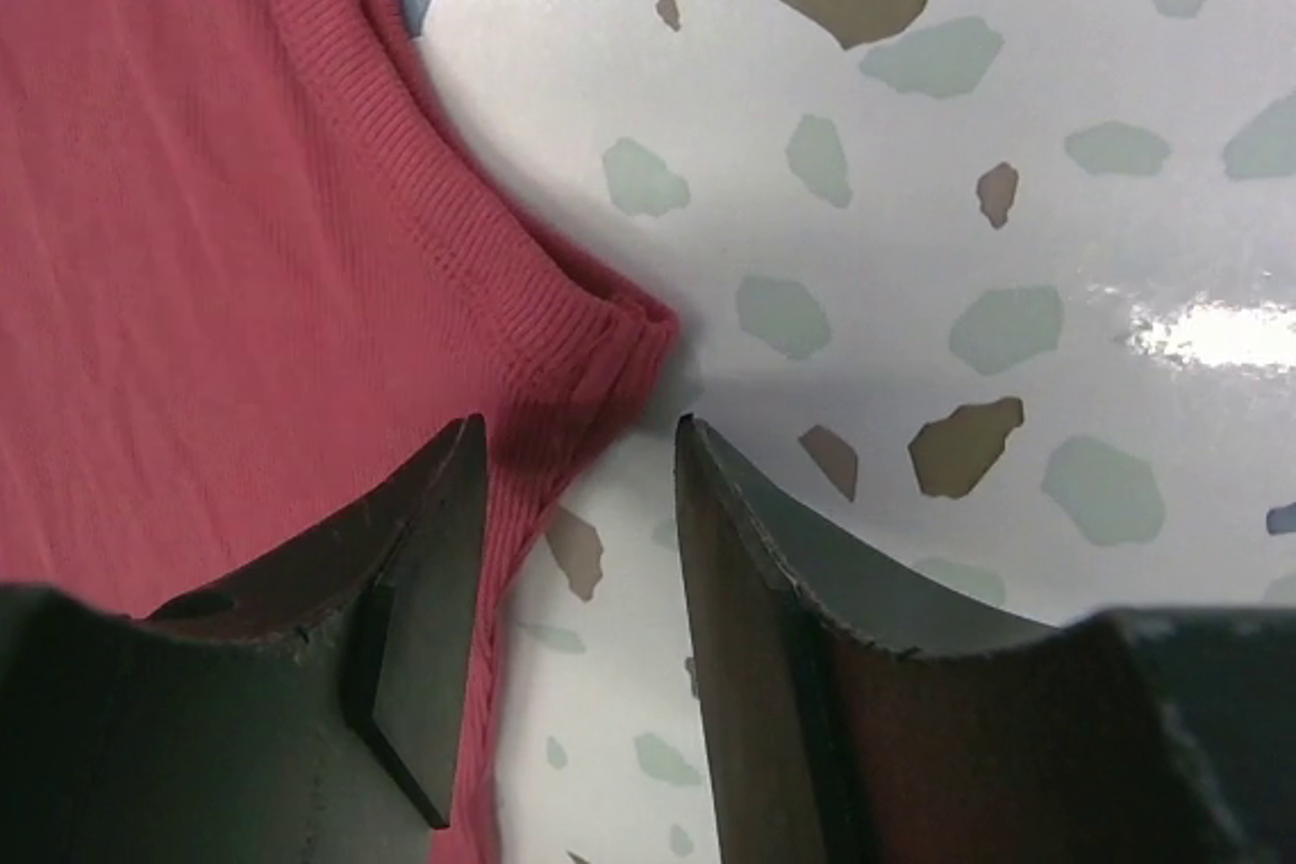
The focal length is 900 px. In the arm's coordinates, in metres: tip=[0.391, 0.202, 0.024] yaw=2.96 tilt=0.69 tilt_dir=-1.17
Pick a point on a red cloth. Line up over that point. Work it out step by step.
Red cloth: pixel (212, 262)
Going straight down, the gripper lands at: (589, 429)
Gap right in the picture ≈ -0.086 m
Gap up in the picture ≈ 0.020 m
Picture right, in the arm's axes = (cos(yaw), sin(yaw)) = (cos(2.96), sin(2.96)) = (-0.984, 0.181)
Picture up, in the arm's axes = (-sin(yaw), cos(yaw)) = (-0.181, -0.984)
Move = gap right × picture right + gap up × picture up = -0.086 × (-0.984, 0.181) + 0.020 × (-0.181, -0.984) = (0.081, -0.035) m
Goal = tip + move = (0.391, 0.202) + (0.081, -0.035) = (0.472, 0.167) m
Length of the move = √(0.081² + (-0.035)²) = 0.088 m
Already lined up (within 0.02 m)? 0.088 ≥ 0.02, so no
